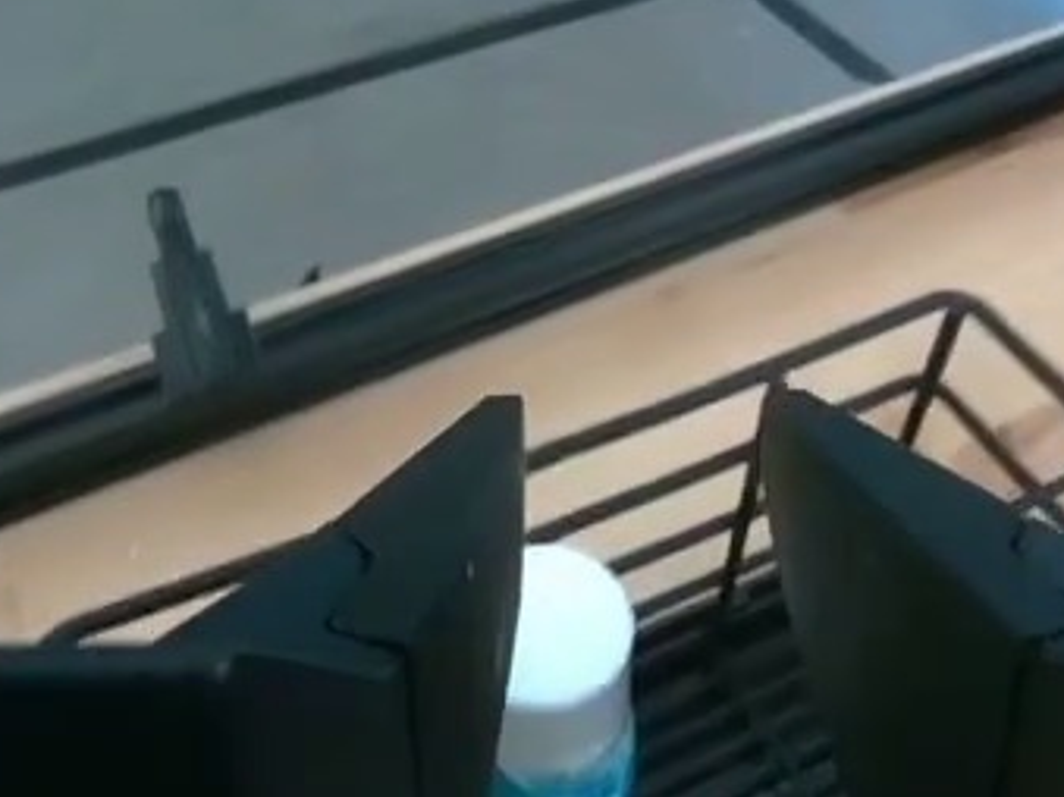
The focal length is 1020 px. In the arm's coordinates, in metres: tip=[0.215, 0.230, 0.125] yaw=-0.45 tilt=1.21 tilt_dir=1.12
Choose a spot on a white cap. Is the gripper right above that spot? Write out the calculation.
White cap: at (572, 635)
Going straight down, the gripper lands at: (640, 596)
Error right in the image ~ -0.009 m
Error up in the image ~ -0.005 m
Image right, in the arm's axes = (cos(yaw), sin(yaw)) = (cos(-0.45), sin(-0.45)) = (0.900, -0.435)
Image up, in the arm's axes = (-sin(yaw), cos(yaw)) = (0.435, 0.900)
Move = error right * image right + error up * image up = -0.009 * (0.900, -0.435) + (-0.005) * (0.435, 0.900) = (-0.010, -0.001) m
Target = tip + move = (0.215, 0.230) + (-0.010, -0.001) = (0.205, 0.229) m
Distance to move = sqrt((-0.010)**2 + (-0.001)**2) = 0.010 m
Lined up (within 0.02 m)? 0.010 < 0.02, so yes
